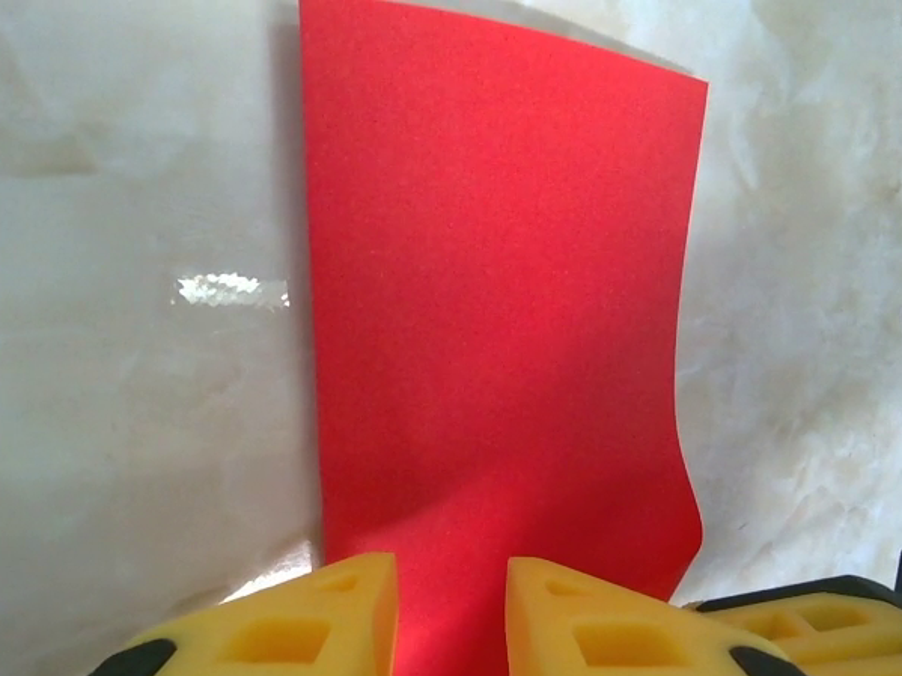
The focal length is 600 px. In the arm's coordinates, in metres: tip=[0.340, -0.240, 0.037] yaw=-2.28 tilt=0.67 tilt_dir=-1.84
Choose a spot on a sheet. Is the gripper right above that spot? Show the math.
Sheet: at (497, 331)
Where the gripper would land: (388, 532)
Offset right in the image ≈ 0.025 m
Offset up in the image ≈ 0.036 m
Image right, in the arm's axes = (cos(yaw), sin(yaw)) = (cos(-2.28), sin(-2.28)) = (-0.651, -0.759)
Image up, in the arm's axes = (-sin(yaw), cos(yaw)) = (0.759, -0.651)
Move = offset right × image right + offset up × image up = 0.025 × (-0.651, -0.759) + 0.036 × (0.759, -0.651) = (0.011, -0.042) m
New position = tip + move = (0.340, -0.240) + (0.011, -0.042) = (0.351, -0.282) m
Distance to move = √(0.011² + (-0.042)²) = 0.043 m
Lined up (within 0.02 m)? 0.043 ≥ 0.02, so no
